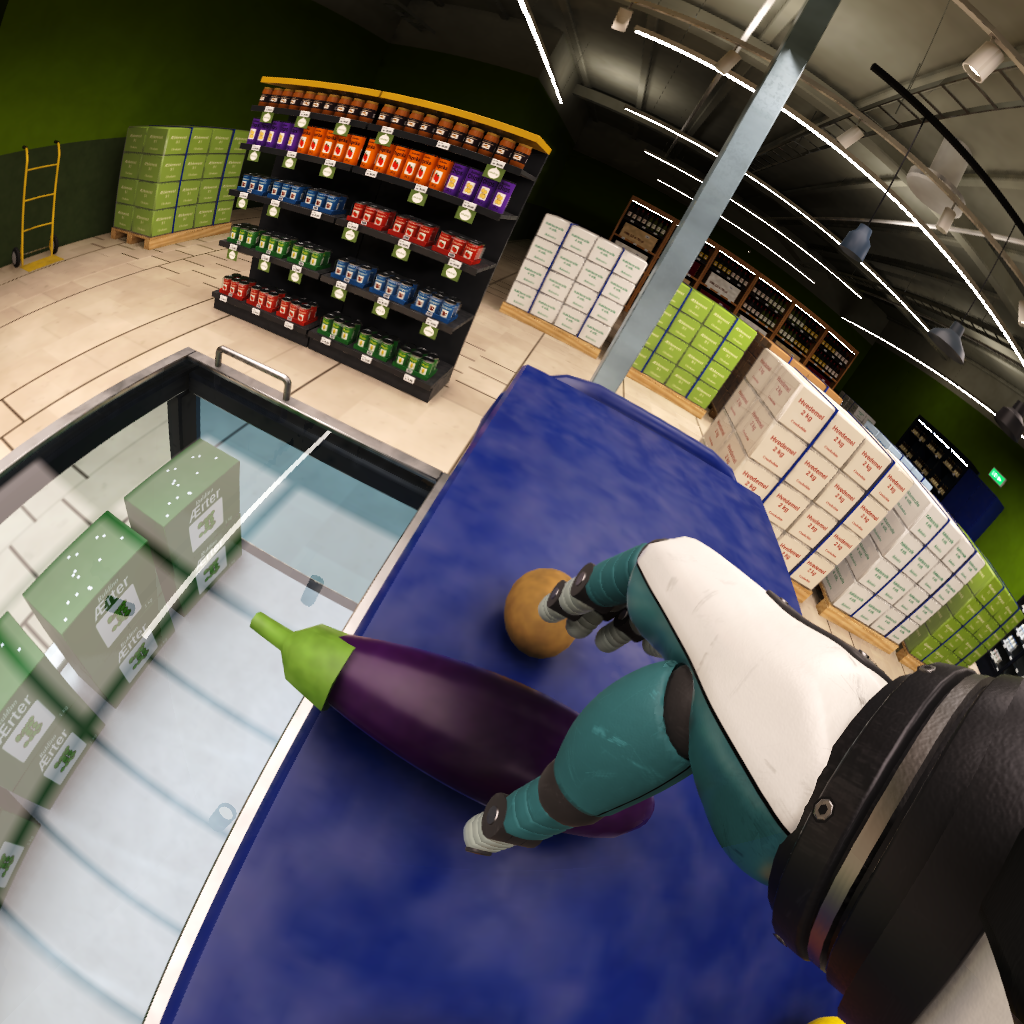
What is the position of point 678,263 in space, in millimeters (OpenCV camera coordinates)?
(962, -1435, 2247)

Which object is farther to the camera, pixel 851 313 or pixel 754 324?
pixel 851 313

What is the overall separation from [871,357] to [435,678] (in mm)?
16364

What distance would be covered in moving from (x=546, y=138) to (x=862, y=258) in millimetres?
8666

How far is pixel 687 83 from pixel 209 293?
7.19 meters

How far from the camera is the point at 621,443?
1.929ft

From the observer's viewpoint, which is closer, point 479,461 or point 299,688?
point 299,688

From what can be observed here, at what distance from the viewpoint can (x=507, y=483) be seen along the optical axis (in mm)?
417

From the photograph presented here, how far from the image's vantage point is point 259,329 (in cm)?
256.2

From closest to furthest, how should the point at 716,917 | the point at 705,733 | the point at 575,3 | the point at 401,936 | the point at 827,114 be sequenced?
the point at 705,733 < the point at 401,936 < the point at 716,917 < the point at 827,114 < the point at 575,3

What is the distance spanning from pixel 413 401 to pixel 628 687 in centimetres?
270.7

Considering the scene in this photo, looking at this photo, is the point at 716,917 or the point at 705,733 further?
the point at 716,917

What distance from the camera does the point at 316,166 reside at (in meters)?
2.19

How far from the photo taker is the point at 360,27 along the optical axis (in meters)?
3.83

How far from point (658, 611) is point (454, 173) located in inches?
97.25

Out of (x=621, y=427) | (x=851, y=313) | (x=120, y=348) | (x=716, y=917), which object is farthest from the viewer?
(x=851, y=313)

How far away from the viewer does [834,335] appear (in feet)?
24.08

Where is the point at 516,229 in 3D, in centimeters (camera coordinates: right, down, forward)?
(11.1, -698.4, 980.1)

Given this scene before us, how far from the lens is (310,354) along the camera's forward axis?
2.57 meters

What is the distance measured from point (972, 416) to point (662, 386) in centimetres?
892.1

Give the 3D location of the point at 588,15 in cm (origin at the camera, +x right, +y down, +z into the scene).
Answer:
(102.0, -661.9, 340.1)

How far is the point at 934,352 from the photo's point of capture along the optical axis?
7964 millimetres

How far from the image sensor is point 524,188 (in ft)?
7.00
